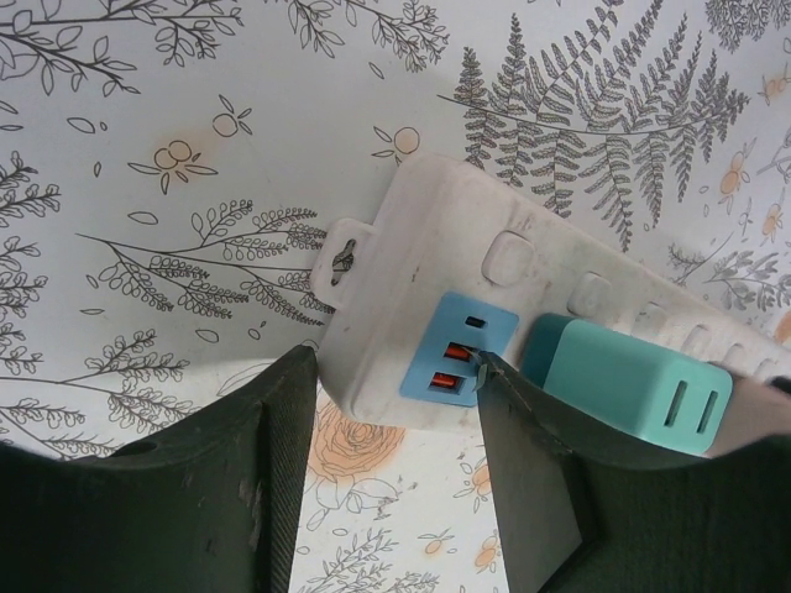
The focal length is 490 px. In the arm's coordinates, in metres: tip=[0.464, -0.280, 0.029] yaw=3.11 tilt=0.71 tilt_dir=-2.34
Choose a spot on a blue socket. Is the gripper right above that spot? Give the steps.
Blue socket: at (450, 352)
Going straight down, the gripper lands at: (394, 358)
Error right in the picture ~ 0.012 m
Error up in the picture ~ 0.004 m
Picture right, in the arm's axes = (cos(yaw), sin(yaw)) = (cos(3.11), sin(3.11)) = (-1.000, 0.032)
Picture up, in the arm's axes = (-sin(yaw), cos(yaw)) = (-0.032, -1.000)
Move = error right * picture right + error up * picture up = 0.012 * (-1.000, 0.032) + 0.004 * (-0.032, -1.000) = (-0.012, -0.004) m
New position = tip + move = (0.464, -0.280) + (-0.012, -0.004) = (0.452, -0.284) m
Distance to move = sqrt((-0.012)**2 + (-0.004)**2) = 0.013 m
Lined up (within 0.02 m)? 0.013 < 0.02, so yes
